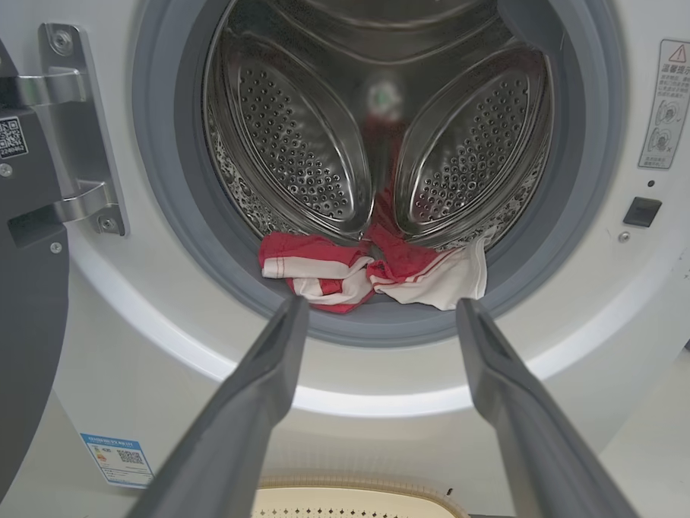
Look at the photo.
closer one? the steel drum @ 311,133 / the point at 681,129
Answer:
point at 681,129
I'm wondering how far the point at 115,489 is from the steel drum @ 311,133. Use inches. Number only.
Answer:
23.1
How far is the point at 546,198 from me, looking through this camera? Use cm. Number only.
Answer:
27.6
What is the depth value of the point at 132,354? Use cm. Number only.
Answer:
36.8
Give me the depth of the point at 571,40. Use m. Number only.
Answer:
0.209
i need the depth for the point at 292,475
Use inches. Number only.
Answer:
16.9
